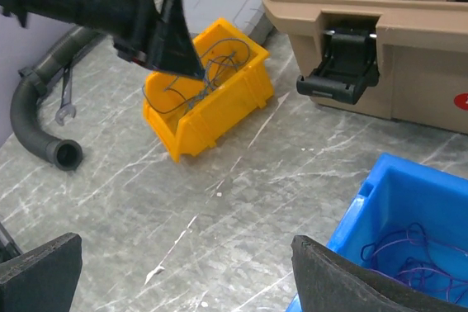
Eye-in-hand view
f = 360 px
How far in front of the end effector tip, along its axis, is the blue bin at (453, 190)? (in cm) around 9.2 cm
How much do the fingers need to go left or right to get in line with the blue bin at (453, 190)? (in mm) 194 mm right
